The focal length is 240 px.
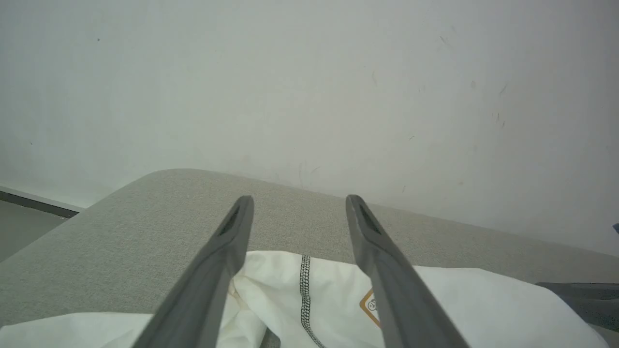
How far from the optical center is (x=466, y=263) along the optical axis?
318 mm

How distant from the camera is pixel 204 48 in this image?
50.5 cm

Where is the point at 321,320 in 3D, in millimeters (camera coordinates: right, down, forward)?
(12, 133, 206)

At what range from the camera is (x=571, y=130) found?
482 mm

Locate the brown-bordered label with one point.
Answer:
(370,304)

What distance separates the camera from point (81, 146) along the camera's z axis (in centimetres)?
65.2

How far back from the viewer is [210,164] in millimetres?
626

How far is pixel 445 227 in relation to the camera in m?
0.408

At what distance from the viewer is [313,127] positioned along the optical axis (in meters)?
0.552

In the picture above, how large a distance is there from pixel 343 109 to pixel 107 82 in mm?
574

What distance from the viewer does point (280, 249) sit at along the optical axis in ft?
0.950

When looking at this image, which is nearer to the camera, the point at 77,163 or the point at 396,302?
the point at 396,302

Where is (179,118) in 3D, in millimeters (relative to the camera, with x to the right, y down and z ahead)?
(-316, -124, 583)

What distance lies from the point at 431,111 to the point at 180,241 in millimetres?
517

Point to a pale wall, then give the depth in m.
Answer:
[310,72], 0.502 m

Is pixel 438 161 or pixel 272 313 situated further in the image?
pixel 438 161

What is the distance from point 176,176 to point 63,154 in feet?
1.726

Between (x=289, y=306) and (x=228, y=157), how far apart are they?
1.543 ft
